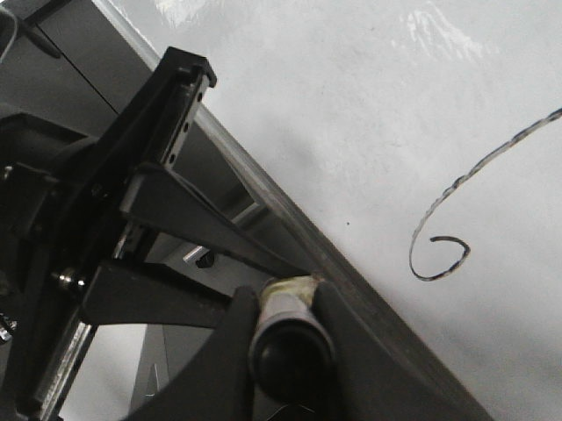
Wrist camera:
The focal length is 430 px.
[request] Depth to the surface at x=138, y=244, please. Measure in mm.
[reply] Somewhere near 177 mm.
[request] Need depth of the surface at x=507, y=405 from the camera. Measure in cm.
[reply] Approximately 20 cm.
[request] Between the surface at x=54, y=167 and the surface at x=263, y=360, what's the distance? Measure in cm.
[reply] approx 11 cm
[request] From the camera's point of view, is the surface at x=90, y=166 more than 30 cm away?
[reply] no
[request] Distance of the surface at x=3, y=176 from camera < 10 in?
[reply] yes
